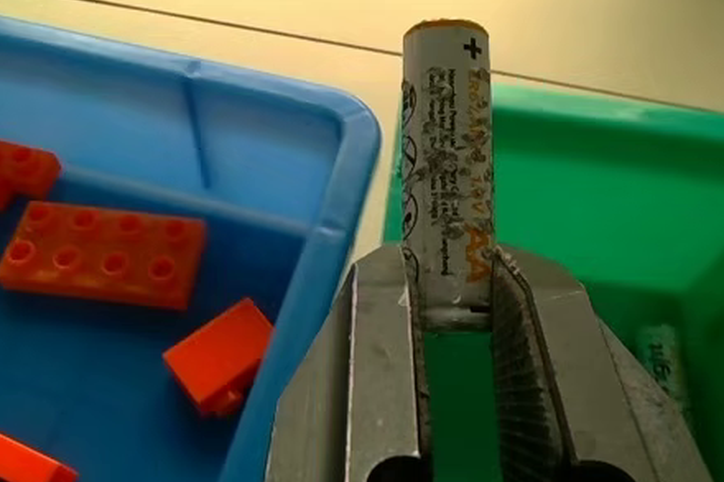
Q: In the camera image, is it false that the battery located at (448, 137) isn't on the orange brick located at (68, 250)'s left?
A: no
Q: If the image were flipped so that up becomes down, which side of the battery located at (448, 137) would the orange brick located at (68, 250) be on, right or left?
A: left
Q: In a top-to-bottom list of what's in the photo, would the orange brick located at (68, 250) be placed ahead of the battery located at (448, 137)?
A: no
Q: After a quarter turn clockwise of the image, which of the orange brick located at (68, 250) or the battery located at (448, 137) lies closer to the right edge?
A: the battery
